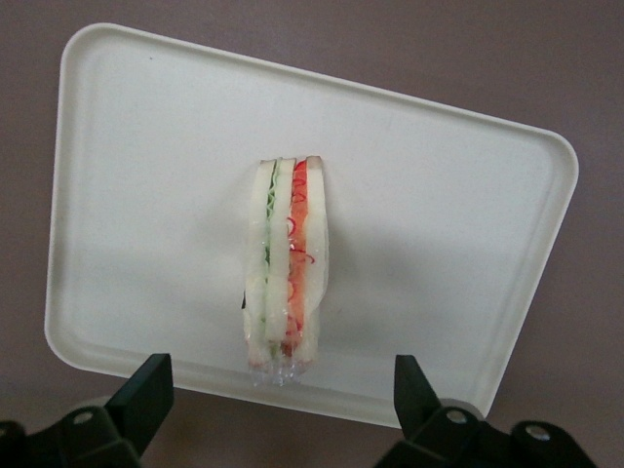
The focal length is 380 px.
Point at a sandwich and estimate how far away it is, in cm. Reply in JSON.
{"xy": [287, 266], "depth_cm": 22.6}
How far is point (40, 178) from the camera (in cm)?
28.1
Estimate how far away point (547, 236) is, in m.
0.293
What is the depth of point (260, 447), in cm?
33.8
